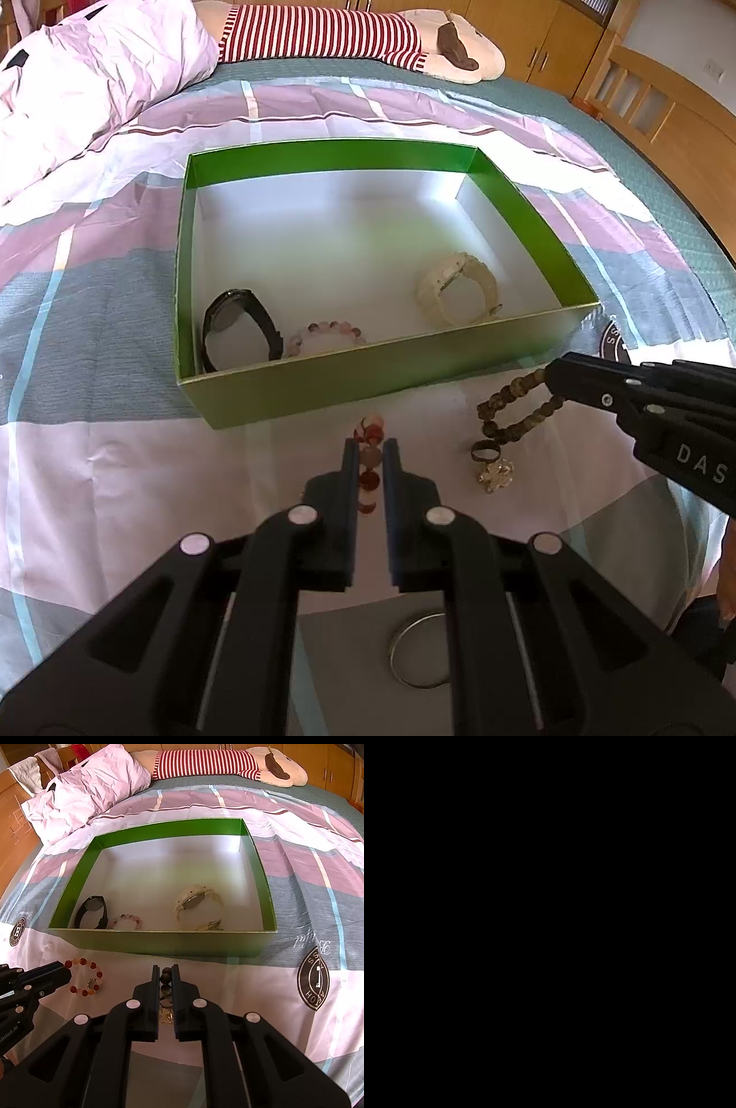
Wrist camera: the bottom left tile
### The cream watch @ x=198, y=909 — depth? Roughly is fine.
around 24 cm

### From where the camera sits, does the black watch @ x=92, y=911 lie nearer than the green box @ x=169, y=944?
no

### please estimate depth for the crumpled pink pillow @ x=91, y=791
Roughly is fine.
around 42 cm

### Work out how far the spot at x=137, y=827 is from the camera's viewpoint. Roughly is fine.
around 26 cm

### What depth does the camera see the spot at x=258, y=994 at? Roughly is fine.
around 18 cm

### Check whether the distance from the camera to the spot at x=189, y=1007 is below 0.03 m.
no

